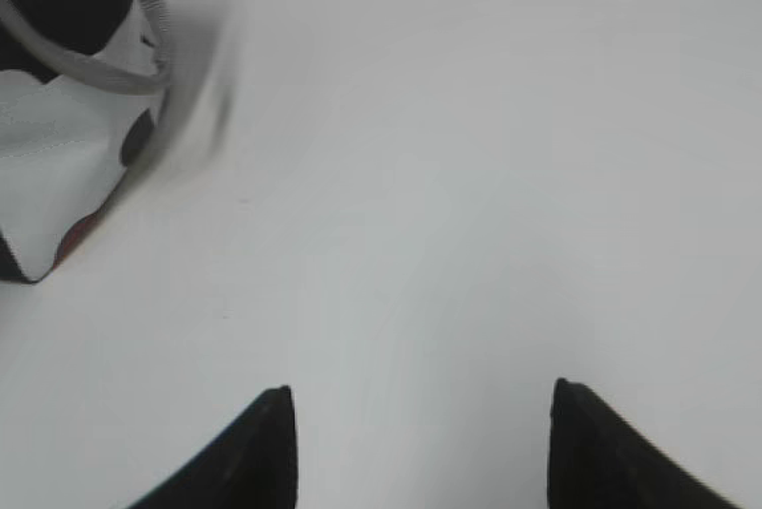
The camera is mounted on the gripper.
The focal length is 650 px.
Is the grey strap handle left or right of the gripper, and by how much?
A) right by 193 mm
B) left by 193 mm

B) left by 193 mm

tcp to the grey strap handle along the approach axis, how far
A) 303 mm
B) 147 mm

A) 303 mm

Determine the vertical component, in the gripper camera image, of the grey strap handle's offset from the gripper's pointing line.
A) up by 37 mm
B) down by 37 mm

A) up by 37 mm

